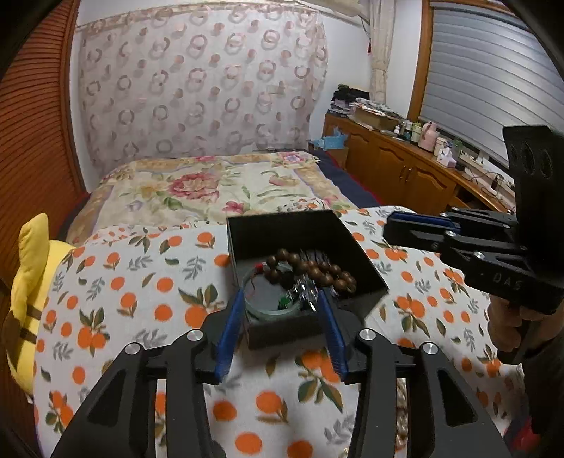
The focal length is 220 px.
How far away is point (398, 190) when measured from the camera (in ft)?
4.60

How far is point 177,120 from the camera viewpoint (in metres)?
1.52

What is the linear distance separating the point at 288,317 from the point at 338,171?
123.0 cm

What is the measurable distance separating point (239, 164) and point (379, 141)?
43.38 inches

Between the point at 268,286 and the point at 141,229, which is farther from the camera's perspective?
the point at 141,229

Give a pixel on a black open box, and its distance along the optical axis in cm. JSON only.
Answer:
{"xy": [299, 231], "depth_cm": 26.3}

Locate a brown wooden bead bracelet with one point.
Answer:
(313,270)

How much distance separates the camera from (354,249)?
0.733 feet

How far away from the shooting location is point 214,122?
167.1cm

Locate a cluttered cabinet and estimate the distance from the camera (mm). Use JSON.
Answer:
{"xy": [405, 169], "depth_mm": 1299}

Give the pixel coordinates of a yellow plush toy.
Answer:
(28, 282)

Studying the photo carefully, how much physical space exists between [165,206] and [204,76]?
4.477 ft

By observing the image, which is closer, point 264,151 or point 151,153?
point 151,153

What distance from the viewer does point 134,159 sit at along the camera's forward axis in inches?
61.07

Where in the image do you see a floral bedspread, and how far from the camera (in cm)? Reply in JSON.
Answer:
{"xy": [218, 190], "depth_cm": 94.1}

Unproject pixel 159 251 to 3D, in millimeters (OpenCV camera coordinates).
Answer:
(-160, 14, 253)

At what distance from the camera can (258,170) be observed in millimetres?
1154

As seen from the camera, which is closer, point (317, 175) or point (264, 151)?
point (317, 175)

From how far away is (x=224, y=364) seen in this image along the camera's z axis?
7.2cm

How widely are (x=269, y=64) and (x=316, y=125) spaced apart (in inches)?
32.57

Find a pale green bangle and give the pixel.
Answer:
(252,303)

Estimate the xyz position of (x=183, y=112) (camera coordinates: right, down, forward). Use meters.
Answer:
(-0.848, -1.101, 1.497)

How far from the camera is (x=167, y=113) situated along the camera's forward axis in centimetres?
144.4
